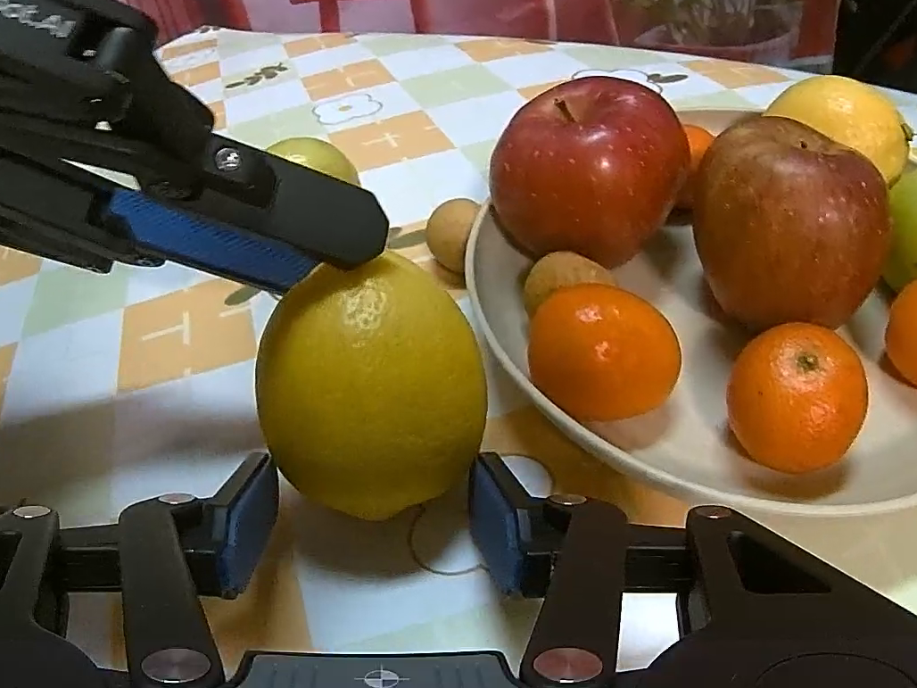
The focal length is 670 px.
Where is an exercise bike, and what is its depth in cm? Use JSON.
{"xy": [902, 26], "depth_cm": 82.1}
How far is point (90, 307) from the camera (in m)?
0.275
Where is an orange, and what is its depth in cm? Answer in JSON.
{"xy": [605, 352], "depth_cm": 15.4}
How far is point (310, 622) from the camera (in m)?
0.149
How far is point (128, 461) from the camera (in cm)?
20.2
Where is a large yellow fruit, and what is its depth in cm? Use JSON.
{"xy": [371, 389], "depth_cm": 12.6}
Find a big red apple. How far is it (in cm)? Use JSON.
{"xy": [590, 167], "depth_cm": 18.1}
